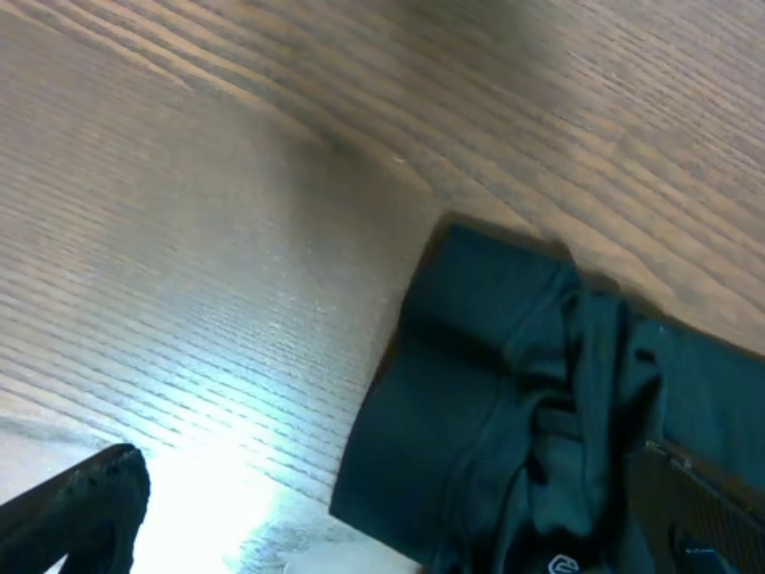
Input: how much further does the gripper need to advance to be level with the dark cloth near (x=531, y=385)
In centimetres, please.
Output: 16
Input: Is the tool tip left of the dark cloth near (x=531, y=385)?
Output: yes
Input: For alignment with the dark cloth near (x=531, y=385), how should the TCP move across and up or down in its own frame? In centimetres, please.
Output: 8 right and 10 down
